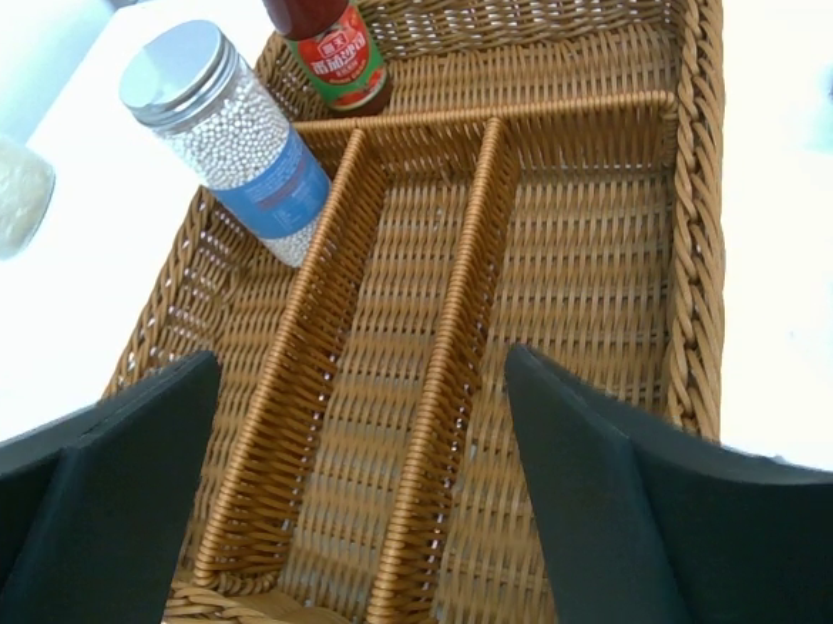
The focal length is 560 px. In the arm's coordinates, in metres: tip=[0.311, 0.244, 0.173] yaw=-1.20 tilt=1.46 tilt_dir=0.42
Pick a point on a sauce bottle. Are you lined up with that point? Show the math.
Sauce bottle: at (312, 10)
Where the gripper would land if it went straight down: (493, 482)
Error right in the image: about -0.052 m
Error up in the image: about 0.255 m
Image right, in the arm's axes = (cos(yaw), sin(yaw)) = (cos(-1.20), sin(-1.20)) = (0.362, -0.932)
Image up, in the arm's axes = (-sin(yaw), cos(yaw)) = (0.932, 0.362)
Move = error right * image right + error up * image up = -0.052 * (0.362, -0.932) + 0.255 * (0.932, 0.362) = (0.219, 0.141) m
Goal = tip + move = (0.311, 0.244) + (0.219, 0.141) = (0.530, 0.385) m
Distance to move = sqrt(0.219^2 + 0.141^2) = 0.260 m
Lined up (within 0.02 m)? 0.260 >= 0.02, so no
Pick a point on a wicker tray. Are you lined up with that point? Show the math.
Wicker tray: at (527, 200)
Where the gripper would land if it went straight down: (493, 482)
Error right in the image: about 0.040 m
Error up in the image: about 0.152 m
Image right, in the arm's axes = (cos(yaw), sin(yaw)) = (cos(-1.20), sin(-1.20)) = (0.362, -0.932)
Image up, in the arm's axes = (-sin(yaw), cos(yaw)) = (0.932, 0.362)
Move = error right * image right + error up * image up = 0.040 * (0.362, -0.932) + 0.152 * (0.932, 0.362) = (0.156, 0.018) m
Goal = tip + move = (0.311, 0.244) + (0.156, 0.018) = (0.467, 0.262) m
Distance to move = sqrt(0.156^2 + 0.018^2) = 0.157 m
Lined up (within 0.02 m)? 0.157 >= 0.02, so no
